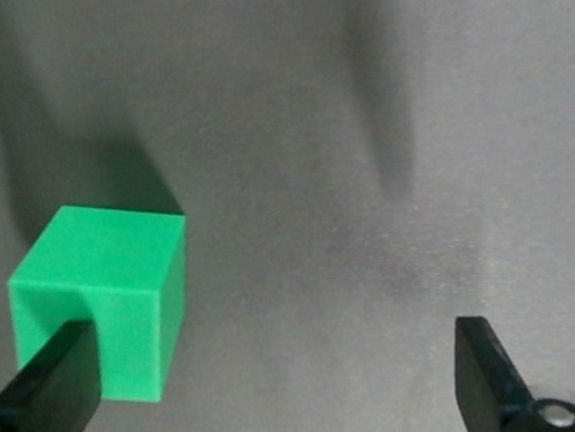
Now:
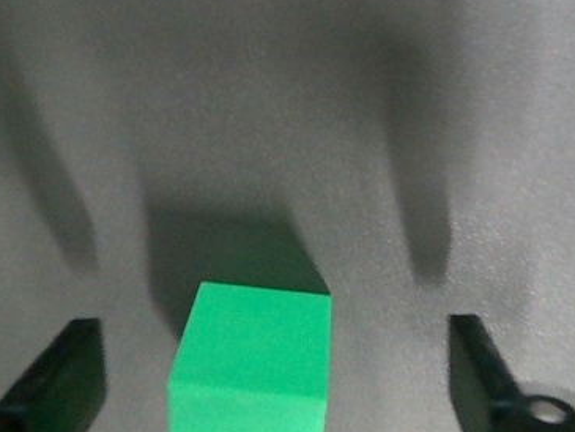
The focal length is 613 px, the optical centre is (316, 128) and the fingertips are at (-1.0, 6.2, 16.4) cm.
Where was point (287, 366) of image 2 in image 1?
[128, 267]
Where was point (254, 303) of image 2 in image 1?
[110, 221]
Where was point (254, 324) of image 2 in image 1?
[106, 236]
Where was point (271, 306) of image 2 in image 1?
[126, 223]
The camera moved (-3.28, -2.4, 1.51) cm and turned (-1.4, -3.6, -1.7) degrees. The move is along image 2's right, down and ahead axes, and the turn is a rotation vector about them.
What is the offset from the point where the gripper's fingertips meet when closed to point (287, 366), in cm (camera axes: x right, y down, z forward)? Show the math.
Match in image 1: (128, 267)
Lens distortion: small
Without the rotation = (128, 267) rotated by (1.4, 3.6, 1.7) degrees = (167, 244)
Parallax in y = 244 - 366 = -122 px
Pixels from centre = 244 - 128 = 116 px
Depth = (focal length * move down - pixels from centre * move ahead) / parallax = (613 * (-2.4) - 116 * 1.51) / (-122) = (-1471.2 - 175.16) / (-122) = -1646.36 / (-122) = 13.5 cm
Right of the camera = (x - centre x) * depth / focal length = (287 - 316) * 13.5 / 613 = -0.6 cm
Down from the camera = (y - centre y) * depth / focal length = (366 - 128) * 13.5 / 613 = 5.2 cm
Offset = (right, down, depth) - fingertips = (-0.6, 5.2, 13.5) - (-1.0, 6.2, 16.4) = (0.4, -1.0, -2.9) cm
Between the fingers? maybe
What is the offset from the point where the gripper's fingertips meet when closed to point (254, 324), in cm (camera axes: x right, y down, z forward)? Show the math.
Match in image 1: (106, 236)
Lens distortion: small
Without the rotation = (106, 236) rotated by (1.4, 3.6, 1.7) degrees = (146, 213)
Parallax in y = 213 - 324 = -111 px
Pixels from centre = 213 - 128 = 85 px
Depth = (focal length * move down - pixels from centre * move ahead) / parallax = (613 * (-2.4) - 85 * 1.51) / (-111) = (-1471.2 - 128.35) / (-111) = -1599.55 / (-111) = 14.4 cm
Right of the camera = (x - centre x) * depth / focal length = (254 - 316) * 14.4 / 613 = -1.5 cm
Down from the camera = (y - centre y) * depth / focal length = (324 - 128) * 14.4 / 613 = 4.6 cm
Offset = (right, down, depth) - fingertips = (-1.5, 4.6, 14.4) - (-1.0, 6.2, 16.4) = (-0.5, -1.6, -2.0) cm
Between the fingers? maybe
